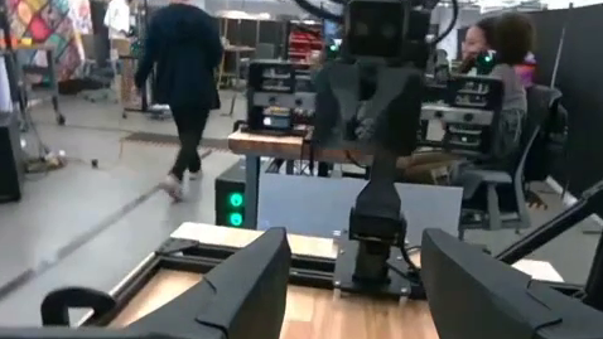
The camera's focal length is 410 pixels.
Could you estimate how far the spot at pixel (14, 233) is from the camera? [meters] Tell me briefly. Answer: Maybe 2.66 m.
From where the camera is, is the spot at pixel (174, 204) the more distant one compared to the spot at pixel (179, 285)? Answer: Yep
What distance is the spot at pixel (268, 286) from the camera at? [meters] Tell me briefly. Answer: 0.08 m, roughly.
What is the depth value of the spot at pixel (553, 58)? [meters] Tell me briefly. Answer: I'd estimate 3.83 m.
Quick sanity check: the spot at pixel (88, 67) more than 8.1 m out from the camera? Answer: Nope
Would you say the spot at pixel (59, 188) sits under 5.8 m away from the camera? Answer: Yep
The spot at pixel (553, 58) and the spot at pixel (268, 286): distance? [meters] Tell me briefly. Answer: The distance is about 4.61 m.
